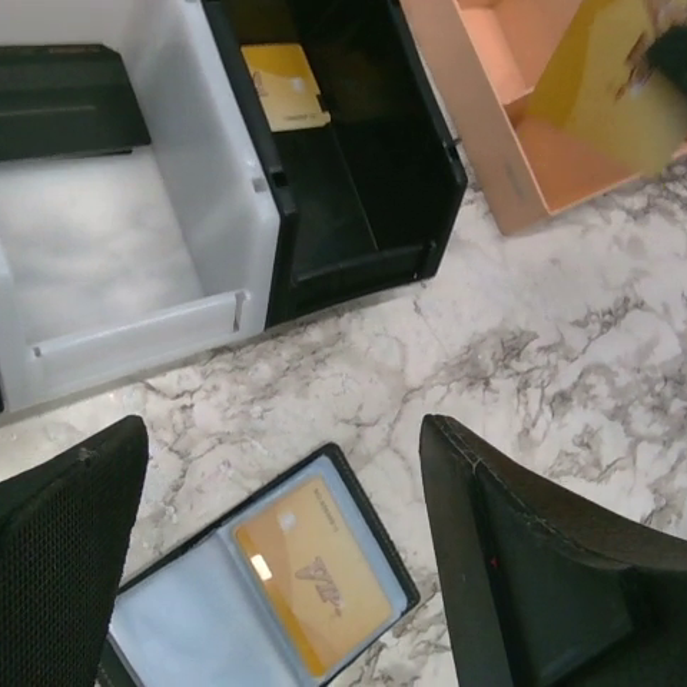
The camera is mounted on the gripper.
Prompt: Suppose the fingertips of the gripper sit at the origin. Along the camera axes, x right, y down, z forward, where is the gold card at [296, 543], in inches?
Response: (0.0, 3.1, 6.5)

